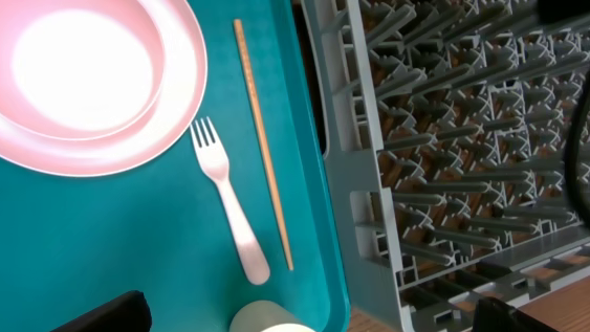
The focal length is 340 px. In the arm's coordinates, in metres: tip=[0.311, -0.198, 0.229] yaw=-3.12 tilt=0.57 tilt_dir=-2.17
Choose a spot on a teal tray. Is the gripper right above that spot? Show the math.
Teal tray: pixel (84, 240)
Where the gripper would land: (222, 225)
Error right in the image ≈ -0.109 m
Error up in the image ≈ -0.010 m
Image right, in the arm's axes = (cos(yaw), sin(yaw)) = (cos(-3.12), sin(-3.12)) = (-1.000, -0.022)
Image up, in the arm's axes = (-sin(yaw), cos(yaw)) = (0.022, -1.000)
Move = error right × image right + error up × image up = -0.109 × (-1.000, -0.022) + (-0.010) × (0.022, -1.000) = (0.109, 0.012) m
Target = tip + move = (0.311, -0.198) + (0.109, 0.012) = (0.420, -0.186) m
Length of the move = √(0.109² + 0.012²) = 0.110 m
Lined up (within 0.02 m)? 0.110 ≥ 0.02, so no
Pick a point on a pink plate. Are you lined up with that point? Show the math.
Pink plate: pixel (114, 152)
Where the gripper would land: (222, 225)
Error right in the image ≈ -0.087 m
Error up in the image ≈ 0.062 m
Image right, in the arm's axes = (cos(yaw), sin(yaw)) = (cos(-3.12), sin(-3.12)) = (-1.000, -0.022)
Image up, in the arm's axes = (-sin(yaw), cos(yaw)) = (0.022, -1.000)
Move = error right × image right + error up × image up = -0.087 × (-1.000, -0.022) + 0.062 × (0.022, -1.000) = (0.088, -0.060) m
Target = tip + move = (0.311, -0.198) + (0.088, -0.060) = (0.399, -0.258) m
Length of the move = √(0.088² + (-0.060)²) = 0.107 m
Lined up (within 0.02 m)? 0.107 ≥ 0.02, so no
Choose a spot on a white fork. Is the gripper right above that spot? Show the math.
White fork: pixel (210, 151)
Where the gripper would land: (222, 225)
Error right in the image ≈ -0.013 m
Error up in the image ≈ 0.066 m
Image right, in the arm's axes = (cos(yaw), sin(yaw)) = (cos(-3.12), sin(-3.12)) = (-1.000, -0.022)
Image up, in the arm's axes = (-sin(yaw), cos(yaw)) = (0.022, -1.000)
Move = error right × image right + error up × image up = -0.013 × (-1.000, -0.022) + 0.066 × (0.022, -1.000) = (0.014, -0.066) m
Target = tip + move = (0.311, -0.198) + (0.014, -0.066) = (0.325, -0.264) m
Length of the move = √(0.014² + (-0.066)²) = 0.067 m
Lined up (within 0.02 m)? 0.067 ≥ 0.02, so no
